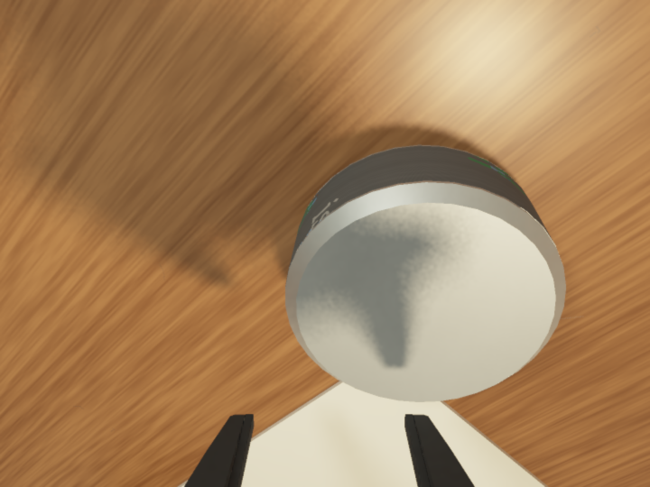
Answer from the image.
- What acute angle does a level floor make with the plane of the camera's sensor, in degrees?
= 32
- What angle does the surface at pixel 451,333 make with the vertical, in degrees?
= 90
